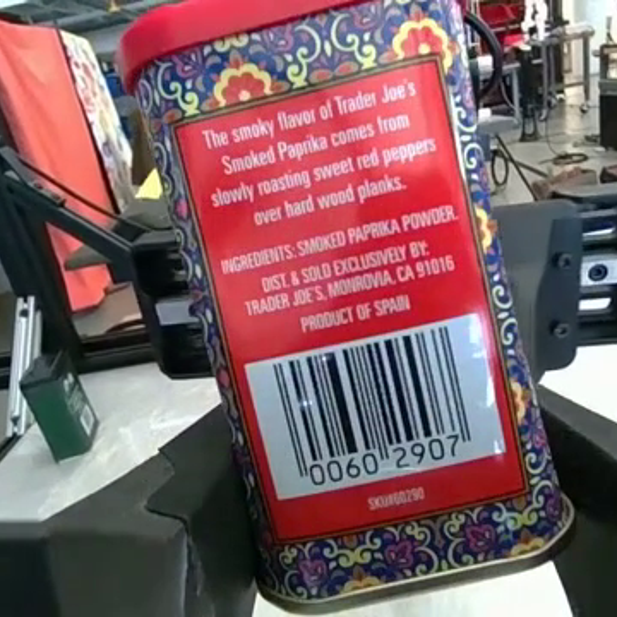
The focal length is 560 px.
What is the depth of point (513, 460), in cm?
7.6
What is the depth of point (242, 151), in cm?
7.2
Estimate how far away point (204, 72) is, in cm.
7.1
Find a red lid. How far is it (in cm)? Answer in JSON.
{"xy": [177, 26], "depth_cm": 7.0}
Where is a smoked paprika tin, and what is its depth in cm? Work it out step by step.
Pixel: (302, 95)
Endpoints: (201, 319), (498, 252)
Size in pixels = sqrt((498 - 201)^2 + (319 - 252)^2) = 304 px
Actual size ≈ 4.1 cm
Depth = focal length * actual size / size in pixels = 560 * 4.1 / 304 = 7.6 cm
